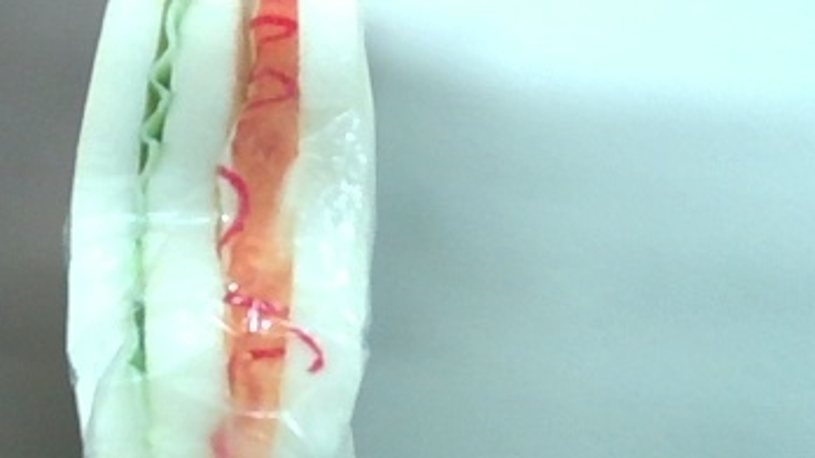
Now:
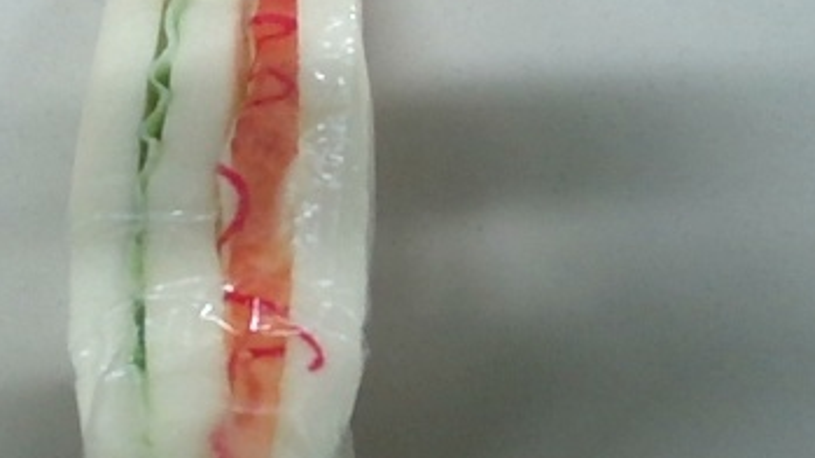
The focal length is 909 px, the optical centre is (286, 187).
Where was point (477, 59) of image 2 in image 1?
out of view
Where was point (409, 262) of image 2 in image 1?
out of view
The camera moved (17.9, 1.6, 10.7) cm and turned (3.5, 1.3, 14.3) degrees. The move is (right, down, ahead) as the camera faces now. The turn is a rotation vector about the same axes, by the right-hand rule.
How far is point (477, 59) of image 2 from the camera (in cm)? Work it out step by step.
Match in image 1: out of view, so can't triangulate
Estimated depth ~ 21.0 cm
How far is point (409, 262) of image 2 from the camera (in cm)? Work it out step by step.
Match in image 1: out of view, so can't triangulate
Estimated depth ~ 22.2 cm
